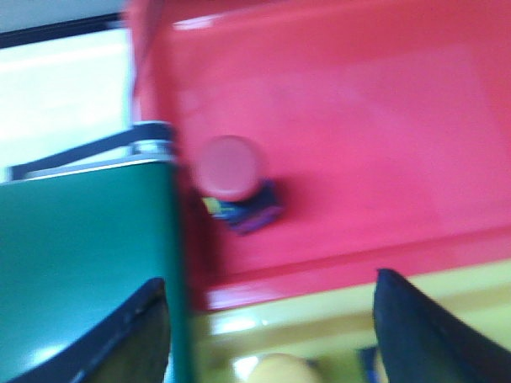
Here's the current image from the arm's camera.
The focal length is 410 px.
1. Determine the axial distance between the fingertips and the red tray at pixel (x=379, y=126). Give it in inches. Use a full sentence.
The approach-axis offset between the TCP and the red tray at pixel (x=379, y=126) is 8.3 inches.
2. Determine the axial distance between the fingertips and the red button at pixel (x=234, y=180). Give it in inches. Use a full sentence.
The approach-axis offset between the TCP and the red button at pixel (x=234, y=180) is 4.3 inches.
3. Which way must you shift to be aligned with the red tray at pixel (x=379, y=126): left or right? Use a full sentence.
To reach the red tray at pixel (x=379, y=126), the hand has to go right.
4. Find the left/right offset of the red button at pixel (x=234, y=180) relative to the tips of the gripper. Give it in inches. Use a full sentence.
The sideways correction needed to align the end effector with the red button at pixel (x=234, y=180) is 0.8 inches to the left.
